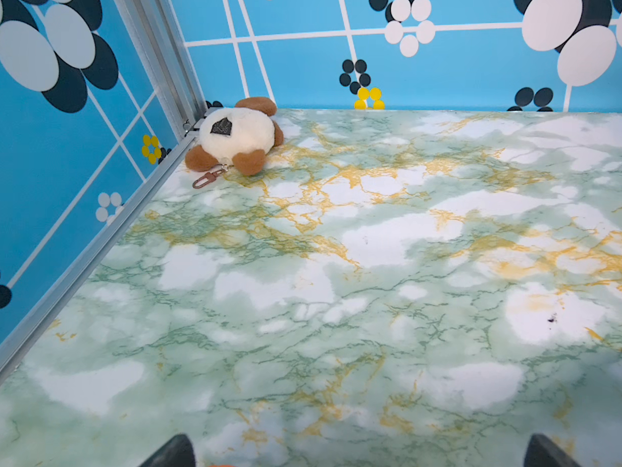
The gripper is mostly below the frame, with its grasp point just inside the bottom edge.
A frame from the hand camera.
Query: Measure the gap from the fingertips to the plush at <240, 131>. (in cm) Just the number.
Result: 28.8
